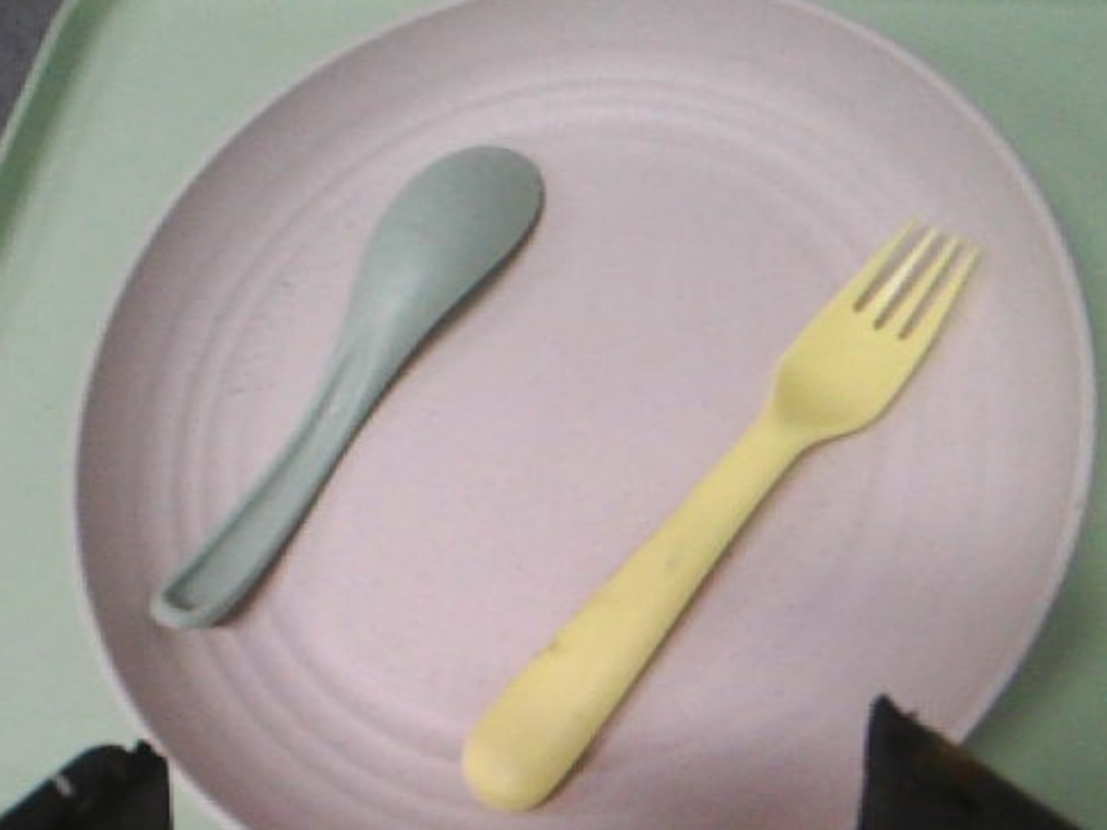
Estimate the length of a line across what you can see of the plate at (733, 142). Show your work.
Actual size ~ 21.8 cm
Opposite edges: (78, 458), (1089, 458)
Size in pixels = 1089 - 78 = 1011 px
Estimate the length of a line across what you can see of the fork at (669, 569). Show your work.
Actual size ~ 16.4 cm
Opposite edges: (476, 793), (957, 239)
Size in pixels = sqrt((957 - 476)**2 + (793 - 239)**2) = 734 px
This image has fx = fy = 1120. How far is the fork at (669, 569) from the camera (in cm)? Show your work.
Depth = focal length * actual size / size in pixels = 1120 * 16.4 / 734 = 25.0 cm
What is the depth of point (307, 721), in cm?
26.4
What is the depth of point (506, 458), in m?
0.274
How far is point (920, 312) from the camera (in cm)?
25.8
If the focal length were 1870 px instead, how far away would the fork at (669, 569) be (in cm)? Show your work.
Depth = focal length * actual size / size in pixels = 1870 * 16.4 / 734 = 41.8 cm
